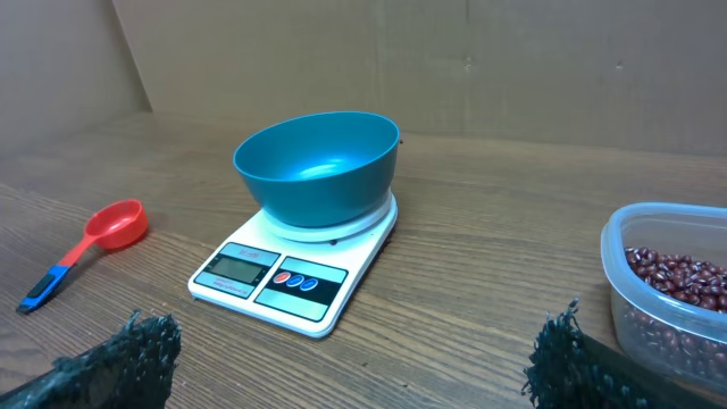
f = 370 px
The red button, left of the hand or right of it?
left
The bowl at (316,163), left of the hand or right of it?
left
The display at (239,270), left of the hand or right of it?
left
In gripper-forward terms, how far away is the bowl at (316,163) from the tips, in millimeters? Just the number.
361
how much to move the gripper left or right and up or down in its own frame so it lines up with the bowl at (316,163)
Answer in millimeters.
57 left and 73 down
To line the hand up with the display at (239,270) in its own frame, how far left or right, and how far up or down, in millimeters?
116 left and 132 down
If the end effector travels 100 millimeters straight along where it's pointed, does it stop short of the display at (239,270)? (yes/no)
Yes.
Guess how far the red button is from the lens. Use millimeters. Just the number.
331
